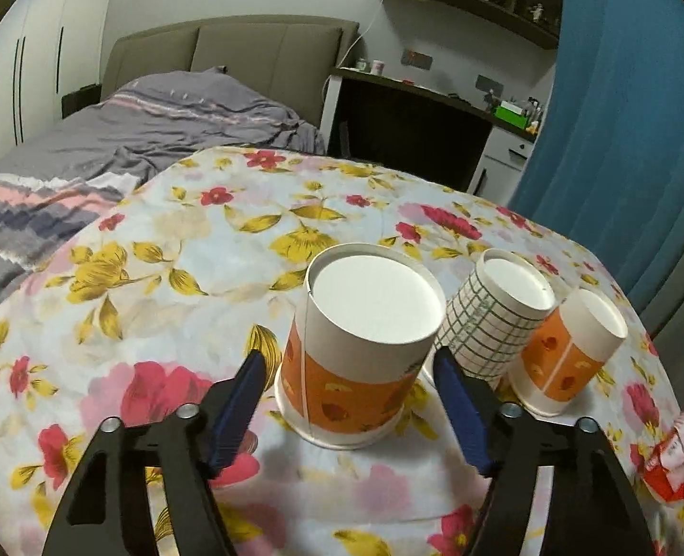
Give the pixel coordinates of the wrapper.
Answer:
[683, 449]

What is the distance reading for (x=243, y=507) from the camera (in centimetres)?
9.4

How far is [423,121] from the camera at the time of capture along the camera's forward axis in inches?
48.11

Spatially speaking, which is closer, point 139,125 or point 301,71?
point 139,125

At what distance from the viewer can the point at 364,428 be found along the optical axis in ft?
0.387

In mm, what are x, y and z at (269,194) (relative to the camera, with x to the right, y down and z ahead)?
(-82, -94, 312)

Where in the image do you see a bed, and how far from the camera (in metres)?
(139,120), 0.935 metres

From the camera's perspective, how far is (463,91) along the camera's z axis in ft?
4.432

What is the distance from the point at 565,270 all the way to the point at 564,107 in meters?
0.934

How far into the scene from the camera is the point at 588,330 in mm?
125

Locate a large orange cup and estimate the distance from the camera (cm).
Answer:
(358, 359), 9.2 cm

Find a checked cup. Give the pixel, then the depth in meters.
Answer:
(497, 325), 0.132 meters

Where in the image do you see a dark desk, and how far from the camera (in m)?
[416, 125], 1.252 m

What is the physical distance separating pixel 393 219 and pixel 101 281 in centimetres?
29.6

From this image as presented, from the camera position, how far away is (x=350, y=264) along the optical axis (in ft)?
0.374

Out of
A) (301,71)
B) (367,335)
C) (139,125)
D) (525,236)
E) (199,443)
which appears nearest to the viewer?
(199,443)

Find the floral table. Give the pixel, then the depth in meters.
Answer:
[163, 273], 0.191 meters

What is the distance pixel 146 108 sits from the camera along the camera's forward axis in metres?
0.980

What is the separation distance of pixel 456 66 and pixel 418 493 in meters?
1.877

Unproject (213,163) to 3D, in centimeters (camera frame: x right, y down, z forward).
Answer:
(-18.0, -16.0, 35.8)

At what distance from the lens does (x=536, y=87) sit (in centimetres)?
118.7

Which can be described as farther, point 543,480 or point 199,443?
point 543,480
